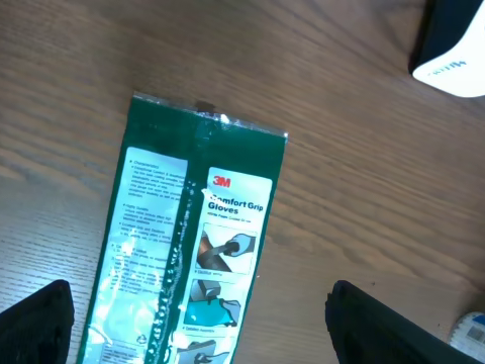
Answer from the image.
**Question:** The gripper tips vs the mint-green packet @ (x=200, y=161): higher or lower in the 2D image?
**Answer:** The gripper tips are lower in the 2D image.

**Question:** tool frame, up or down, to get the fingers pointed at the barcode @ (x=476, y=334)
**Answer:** Move down.

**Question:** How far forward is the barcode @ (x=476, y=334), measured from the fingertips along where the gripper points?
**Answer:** Approx. 0.178 meters.

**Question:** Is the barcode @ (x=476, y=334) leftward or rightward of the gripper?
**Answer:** Easy: right.

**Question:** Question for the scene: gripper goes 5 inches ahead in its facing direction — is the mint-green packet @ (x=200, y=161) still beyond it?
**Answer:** Yes.

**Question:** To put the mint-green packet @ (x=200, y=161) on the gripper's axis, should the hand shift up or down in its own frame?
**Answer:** It's down in the gripper's frame.

